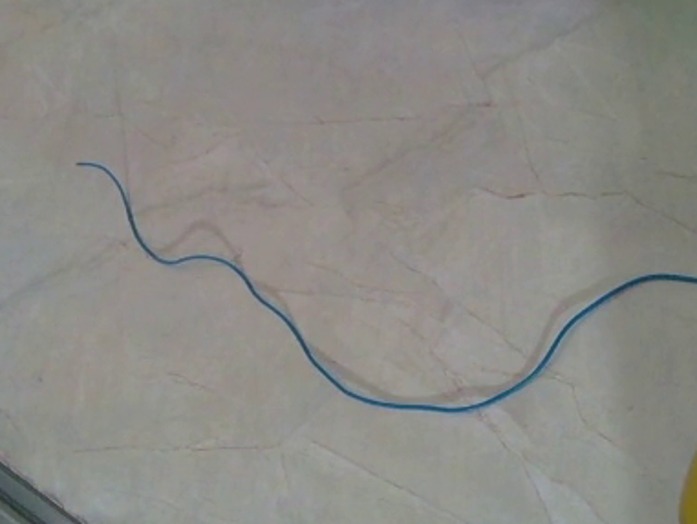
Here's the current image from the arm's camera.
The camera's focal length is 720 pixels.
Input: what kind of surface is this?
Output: Pale, marble-look surface with reddish veins
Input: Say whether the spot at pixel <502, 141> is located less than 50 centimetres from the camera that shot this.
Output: Yes.
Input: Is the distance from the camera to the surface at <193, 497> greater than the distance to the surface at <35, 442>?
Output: No.
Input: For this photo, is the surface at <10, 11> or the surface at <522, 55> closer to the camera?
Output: The surface at <522, 55>.
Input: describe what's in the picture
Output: A thin blue cable or wire lies in a wavy curve across a pale marble-look surface, with a bit of a grey metallic-looking strip at the bottom left and something yellow at the bottom right edge.
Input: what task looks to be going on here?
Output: It isn't clear from one frame, but it may be handling or tracing the blue cable.
